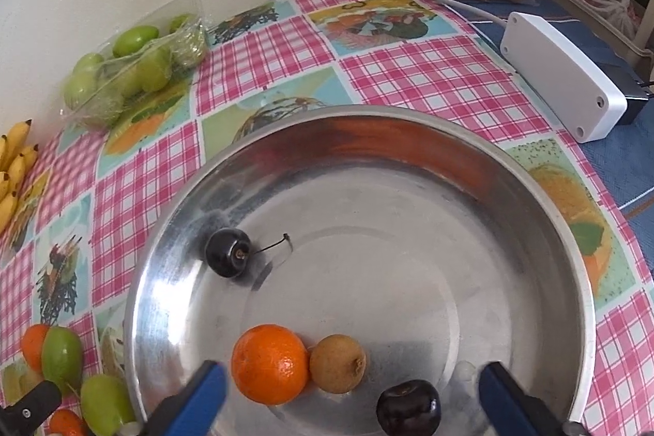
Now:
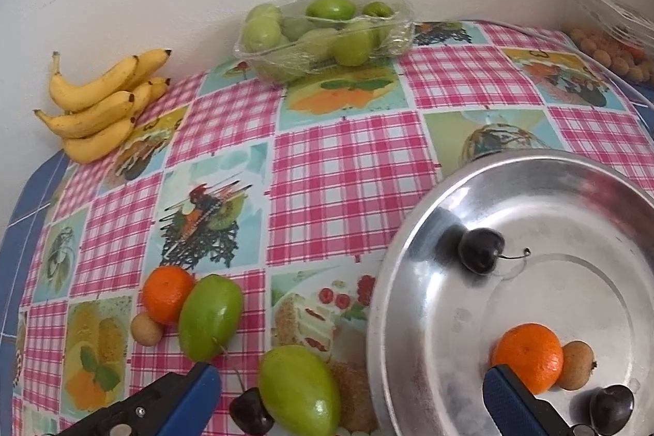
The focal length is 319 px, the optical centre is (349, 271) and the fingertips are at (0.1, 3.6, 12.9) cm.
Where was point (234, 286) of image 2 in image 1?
[66, 332]
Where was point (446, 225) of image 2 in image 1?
[193, 234]
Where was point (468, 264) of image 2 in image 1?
[215, 269]
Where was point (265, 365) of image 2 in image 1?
[84, 392]
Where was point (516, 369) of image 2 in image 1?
[238, 378]
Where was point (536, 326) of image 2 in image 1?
[265, 327]
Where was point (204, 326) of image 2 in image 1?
[55, 369]
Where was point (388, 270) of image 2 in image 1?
[132, 298]
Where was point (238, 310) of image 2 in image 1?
[78, 350]
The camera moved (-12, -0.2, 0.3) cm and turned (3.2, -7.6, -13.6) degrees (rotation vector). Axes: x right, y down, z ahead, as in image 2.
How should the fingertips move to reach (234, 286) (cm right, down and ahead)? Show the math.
Same point in image 1: (66, 332)
Lens distortion: too large to triangulate
Estimated depth ≈ 18.0 cm
Right of the camera ≈ -6.8 cm
Down from the camera ≈ 0.9 cm
Offset = (right, down, depth) - fingertips = (-6.8, 0.9, 18.0) - (0.1, 3.6, 12.9) = (-6.9, -2.7, 5.1) cm
If I closed now, would that point be between the fingertips? no
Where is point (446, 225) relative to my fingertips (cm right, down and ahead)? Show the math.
Same point in image 1: (193, 234)
Lens distortion: too large to triangulate
Estimated depth ≈ 17.5 cm
Right of the camera ≈ 5.6 cm
Down from the camera ≈ -2.6 cm
Offset = (right, down, depth) - fingertips = (5.6, -2.6, 17.5) - (0.1, 3.6, 12.9) = (5.5, -6.2, 4.6) cm
If I closed now, would that point be between the fingertips? no
